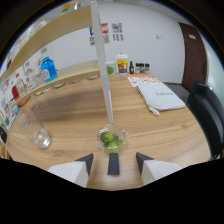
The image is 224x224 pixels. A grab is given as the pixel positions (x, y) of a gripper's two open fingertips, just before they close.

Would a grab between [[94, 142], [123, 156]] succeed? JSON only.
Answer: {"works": true}

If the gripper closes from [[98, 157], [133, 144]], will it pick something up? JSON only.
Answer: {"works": true}

